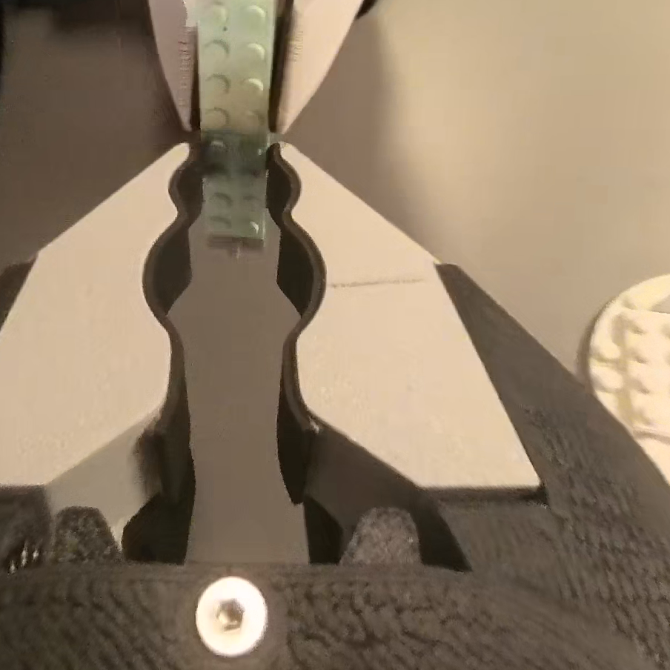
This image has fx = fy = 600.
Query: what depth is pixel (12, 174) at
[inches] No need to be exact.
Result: 9 inches or so.
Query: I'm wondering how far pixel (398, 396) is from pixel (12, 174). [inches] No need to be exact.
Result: It comes to 9 inches.
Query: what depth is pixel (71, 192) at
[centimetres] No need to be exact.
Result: That's 22 centimetres.
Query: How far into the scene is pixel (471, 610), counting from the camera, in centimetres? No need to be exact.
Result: I'd estimate 6 centimetres.
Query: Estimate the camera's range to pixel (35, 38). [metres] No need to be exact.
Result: Estimated at 0.26 metres.
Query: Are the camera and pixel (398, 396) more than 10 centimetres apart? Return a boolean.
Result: False
